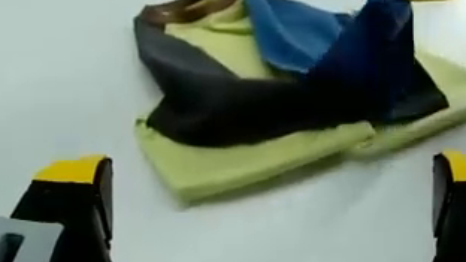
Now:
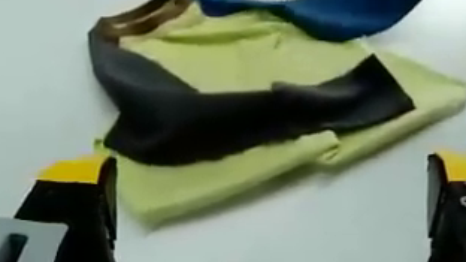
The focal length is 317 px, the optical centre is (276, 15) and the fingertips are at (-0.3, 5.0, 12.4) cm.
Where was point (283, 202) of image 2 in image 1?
[315, 189]
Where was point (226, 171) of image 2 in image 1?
[262, 155]
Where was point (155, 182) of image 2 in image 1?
[193, 162]
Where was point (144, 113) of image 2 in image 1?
[187, 95]
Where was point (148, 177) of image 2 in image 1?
[186, 156]
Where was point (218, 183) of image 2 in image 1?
[254, 166]
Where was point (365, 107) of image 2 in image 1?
[400, 101]
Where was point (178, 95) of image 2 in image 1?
[220, 80]
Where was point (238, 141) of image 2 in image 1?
[275, 127]
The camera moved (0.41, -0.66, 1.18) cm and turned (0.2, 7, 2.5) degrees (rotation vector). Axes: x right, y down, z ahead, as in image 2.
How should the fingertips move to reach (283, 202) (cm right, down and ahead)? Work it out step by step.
Match in image 1: (315, 189)
Lens distortion: too large to triangulate
Estimated depth ~ 20.9 cm
Right of the camera ~ 0.5 cm
Down from the camera ~ 14.0 cm
From the fingertips = (right, down, depth) - fingertips = (0.5, 14.0, 20.9) - (-0.3, 5.0, 12.4) = (0.8, 9.0, 8.5) cm
Between the fingers? no
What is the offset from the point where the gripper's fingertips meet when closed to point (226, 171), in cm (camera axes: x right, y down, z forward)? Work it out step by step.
Match in image 1: (262, 155)
Lens distortion: too large to triangulate
Estimated depth ~ 21.8 cm
Right of the camera ~ -3.8 cm
Down from the camera ~ 11.8 cm
From the fingertips = (right, down, depth) - fingertips = (-3.8, 11.8, 21.8) - (-0.3, 5.0, 12.4) = (-3.5, 6.8, 9.4) cm
Between the fingers? no
